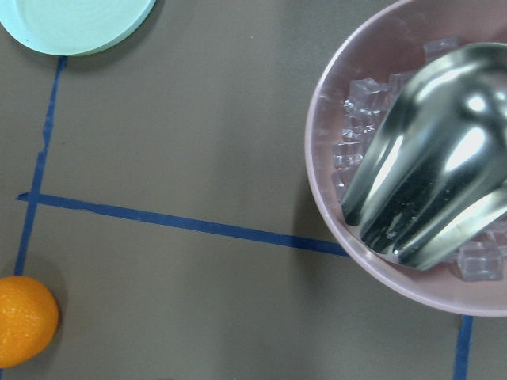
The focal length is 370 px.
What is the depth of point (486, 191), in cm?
23.2
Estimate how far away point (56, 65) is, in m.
0.373
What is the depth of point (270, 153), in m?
0.332
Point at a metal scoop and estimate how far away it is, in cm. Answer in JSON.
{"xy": [428, 188], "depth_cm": 24.1}
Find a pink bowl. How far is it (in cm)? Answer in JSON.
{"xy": [386, 43], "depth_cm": 26.4}
